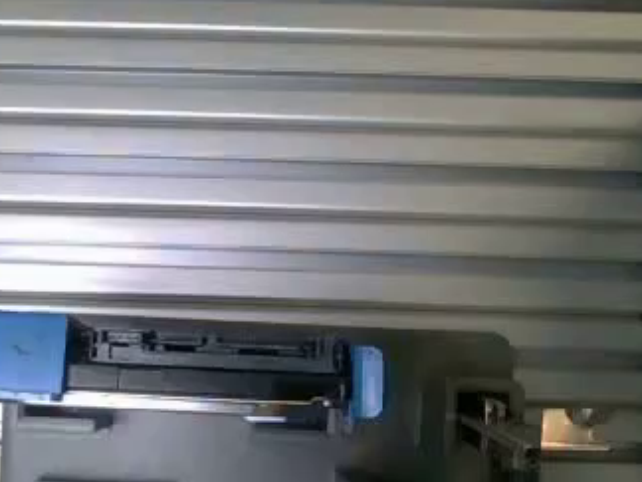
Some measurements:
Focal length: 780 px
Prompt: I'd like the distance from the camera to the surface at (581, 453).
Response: About 349 mm.

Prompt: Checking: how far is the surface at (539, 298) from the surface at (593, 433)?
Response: About 63 mm.

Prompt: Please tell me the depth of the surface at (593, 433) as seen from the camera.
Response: About 351 mm.

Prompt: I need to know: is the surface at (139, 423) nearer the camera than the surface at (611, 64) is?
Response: Yes.

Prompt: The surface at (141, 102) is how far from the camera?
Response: About 353 mm.

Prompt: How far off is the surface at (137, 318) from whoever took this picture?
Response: About 335 mm.

